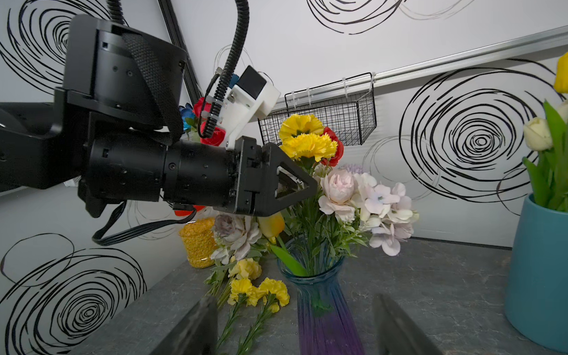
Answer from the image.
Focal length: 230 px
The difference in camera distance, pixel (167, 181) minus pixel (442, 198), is -403 mm.
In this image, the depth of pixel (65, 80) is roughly 170 mm.
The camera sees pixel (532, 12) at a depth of 399 mm.
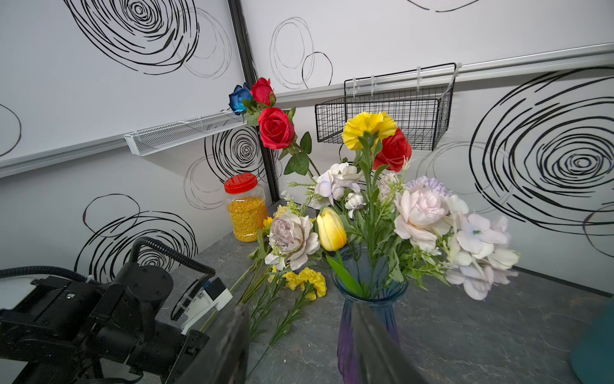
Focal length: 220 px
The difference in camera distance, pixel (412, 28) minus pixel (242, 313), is 405 mm.
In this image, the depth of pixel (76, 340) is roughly 236 mm.
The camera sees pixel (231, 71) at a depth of 808 mm.
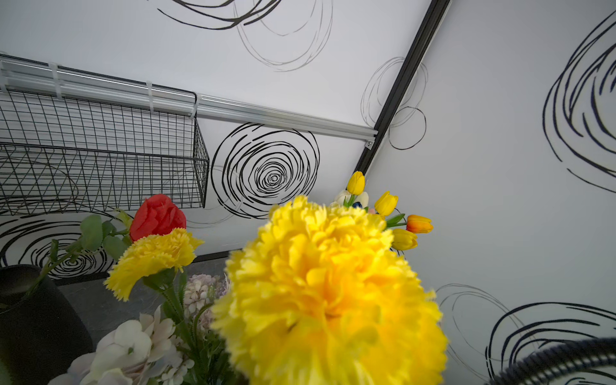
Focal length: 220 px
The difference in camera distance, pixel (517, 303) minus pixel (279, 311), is 378 mm.
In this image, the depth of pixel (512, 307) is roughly 443 mm.
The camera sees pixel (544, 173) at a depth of 402 mm.
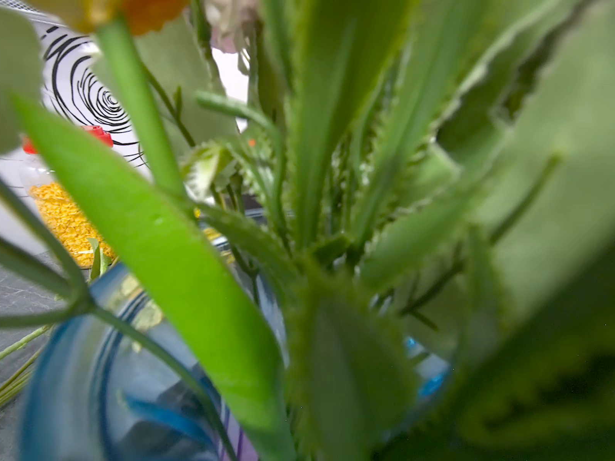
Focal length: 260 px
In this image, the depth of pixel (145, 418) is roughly 145 mm.
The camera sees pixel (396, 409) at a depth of 70 mm.
